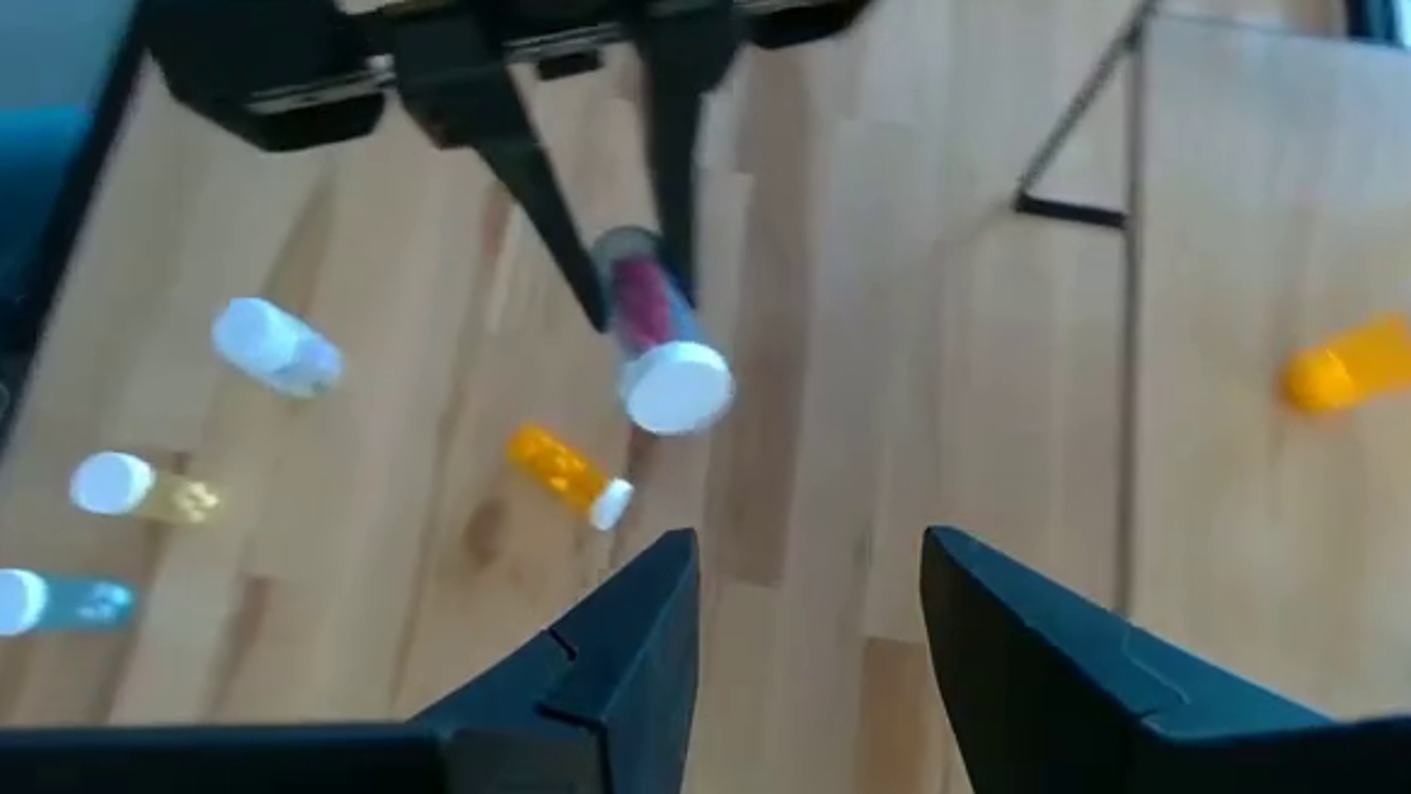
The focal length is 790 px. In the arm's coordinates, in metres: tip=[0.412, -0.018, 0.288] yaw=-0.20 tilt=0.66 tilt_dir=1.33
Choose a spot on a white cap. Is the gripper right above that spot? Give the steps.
White cap: pixel (112, 480)
Going straight down, the gripper lands at: (750, 633)
Gap right in the picture ≈ -0.278 m
Gap up in the picture ≈ 0.060 m
Picture right, in the arm's axes = (cos(yaw), sin(yaw)) = (cos(-0.20), sin(-0.20)) = (0.980, -0.199)
Picture up, in the arm's axes = (-sin(yaw), cos(yaw)) = (0.199, 0.980)
Move = gap right × picture right + gap up × picture up = -0.278 × (0.980, -0.199) + 0.060 × (0.199, 0.980) = (-0.261, 0.114) m
Target = tip + move = (0.412, -0.018) + (-0.261, 0.114) = (0.151, 0.096) m
Distance to move = √((-0.261)² + 0.114²) = 0.285 m
Lined up (within 0.02 m)? 0.285 ≥ 0.02, so no
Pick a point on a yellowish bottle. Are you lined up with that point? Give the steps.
Yellowish bottle: pixel (543, 456)
Going straight down, the gripper lands at: (750, 633)
Gap right in the picture ≈ -0.106 m
Gap up in the picture ≈ 0.087 m
Picture right, in the arm's axes = (cos(yaw), sin(yaw)) = (cos(-0.20), sin(-0.20)) = (0.980, -0.199)
Picture up, in the arm's axes = (-sin(yaw), cos(yaw)) = (0.199, 0.980)
Move = gap right × picture right + gap up × picture up = -0.106 × (0.980, -0.199) + 0.087 × (0.199, 0.980) = (-0.087, 0.106) m
Target = tip + move = (0.412, -0.018) + (-0.087, 0.106) = (0.325, 0.088) m
Distance to move = √((-0.087)² + 0.106²) = 0.137 m
Lined up (within 0.02 m)? 0.137 ≥ 0.02, so no
